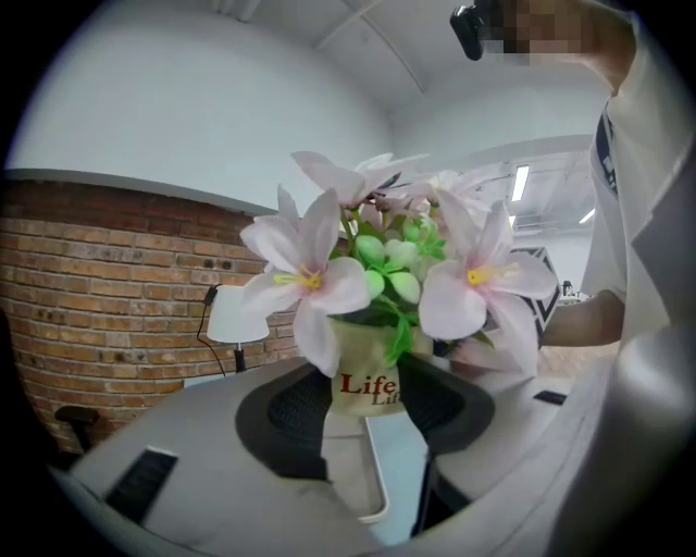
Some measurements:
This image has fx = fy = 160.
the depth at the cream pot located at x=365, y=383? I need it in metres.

0.089

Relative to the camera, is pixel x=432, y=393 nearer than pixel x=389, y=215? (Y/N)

Y.

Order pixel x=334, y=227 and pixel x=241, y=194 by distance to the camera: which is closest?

pixel x=334, y=227

